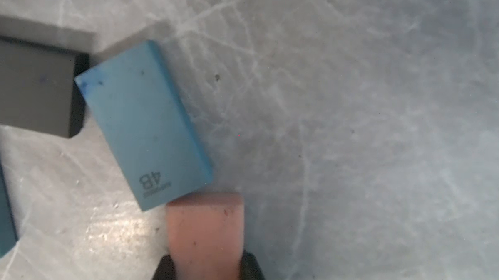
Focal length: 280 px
**Question:** What's the physical length of the plain blue eraser located at (128,89) in millimetres?
**Answer:** 43 mm

**Question:** Across, is the plain blue eraser located at (128,89) bigger than 44 mm?
**Answer:** nope

